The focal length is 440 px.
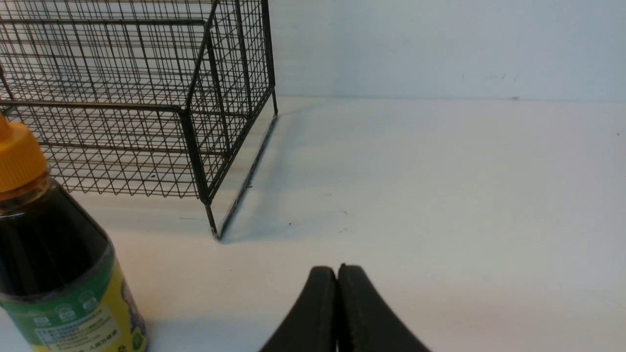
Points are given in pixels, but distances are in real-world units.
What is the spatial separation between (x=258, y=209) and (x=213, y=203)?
46 millimetres

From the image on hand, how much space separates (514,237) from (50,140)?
1.742 feet

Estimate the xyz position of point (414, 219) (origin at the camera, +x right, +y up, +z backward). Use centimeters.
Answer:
(8.0, -3.1, -38.8)

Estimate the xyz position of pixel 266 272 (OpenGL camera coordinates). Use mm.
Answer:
(-44, -70, -350)

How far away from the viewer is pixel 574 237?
348mm

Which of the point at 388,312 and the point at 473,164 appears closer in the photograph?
the point at 388,312

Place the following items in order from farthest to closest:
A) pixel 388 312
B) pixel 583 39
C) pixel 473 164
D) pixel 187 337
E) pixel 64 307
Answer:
pixel 583 39 → pixel 473 164 → pixel 187 337 → pixel 64 307 → pixel 388 312

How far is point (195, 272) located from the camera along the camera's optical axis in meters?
0.356

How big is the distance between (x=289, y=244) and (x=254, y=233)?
0.117 feet

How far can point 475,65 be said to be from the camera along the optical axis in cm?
57.4

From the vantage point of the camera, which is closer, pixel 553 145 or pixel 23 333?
pixel 23 333

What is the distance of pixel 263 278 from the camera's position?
1.132ft

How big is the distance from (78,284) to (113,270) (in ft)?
0.080

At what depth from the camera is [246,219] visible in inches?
16.08

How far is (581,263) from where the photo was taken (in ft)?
1.068

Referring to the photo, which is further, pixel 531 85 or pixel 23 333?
pixel 531 85

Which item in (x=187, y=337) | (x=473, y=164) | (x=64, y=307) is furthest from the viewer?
(x=473, y=164)

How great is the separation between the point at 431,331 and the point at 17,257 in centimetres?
23.6

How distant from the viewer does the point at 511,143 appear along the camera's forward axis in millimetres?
481

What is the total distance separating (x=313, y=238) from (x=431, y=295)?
4.40 inches

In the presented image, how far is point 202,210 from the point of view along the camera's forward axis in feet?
1.379

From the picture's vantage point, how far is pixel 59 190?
8.82 inches

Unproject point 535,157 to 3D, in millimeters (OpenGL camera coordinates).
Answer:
(216, 27, -453)
